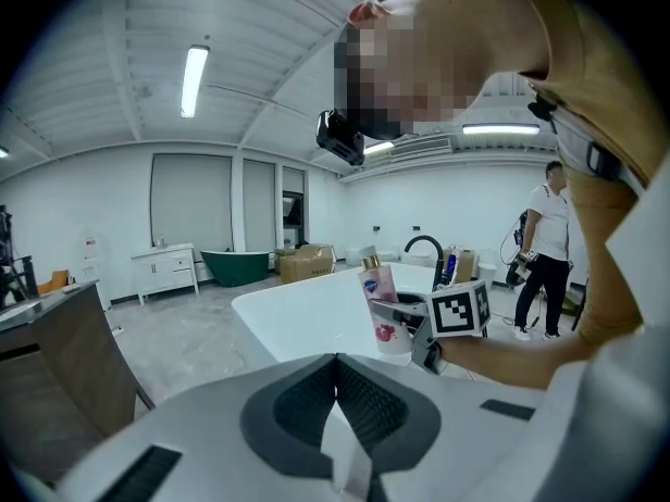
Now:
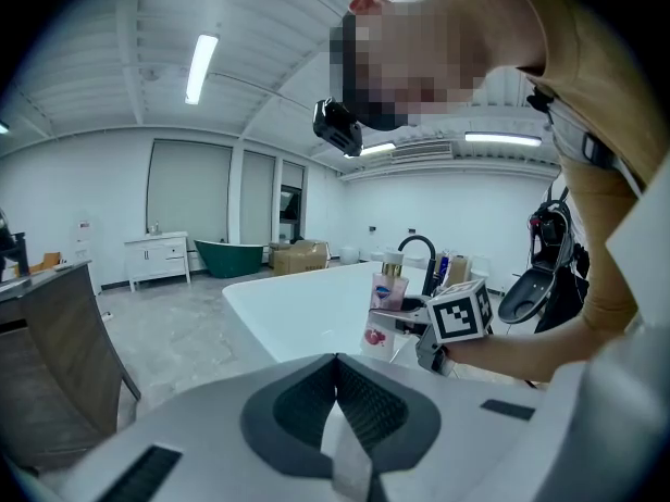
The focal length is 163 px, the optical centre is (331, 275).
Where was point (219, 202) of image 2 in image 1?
[222, 212]
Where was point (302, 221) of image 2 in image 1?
[306, 225]
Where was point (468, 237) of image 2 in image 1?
[473, 231]
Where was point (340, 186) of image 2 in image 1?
[341, 188]
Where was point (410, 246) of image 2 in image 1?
[417, 246]
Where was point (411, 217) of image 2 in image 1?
[415, 215]
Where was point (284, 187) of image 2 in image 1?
[285, 193]
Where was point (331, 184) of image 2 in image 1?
[332, 186]
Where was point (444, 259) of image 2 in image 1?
[451, 256]
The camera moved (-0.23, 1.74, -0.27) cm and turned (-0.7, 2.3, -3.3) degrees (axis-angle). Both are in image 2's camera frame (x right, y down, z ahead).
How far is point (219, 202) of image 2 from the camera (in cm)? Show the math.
Match in image 1: (222, 212)
Lens distortion: too large to triangulate
Estimated depth ≈ 271.4 cm
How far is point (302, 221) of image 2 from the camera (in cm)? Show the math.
Match in image 1: (306, 225)
Lens distortion: small
Without the rotation = (306, 225) rotated by (0.7, -2.3, 3.3) degrees = (302, 221)
Disparity in x = 302 - 302 = 0 px, too small to triangulate
Estimated depth ≈ 413.9 cm
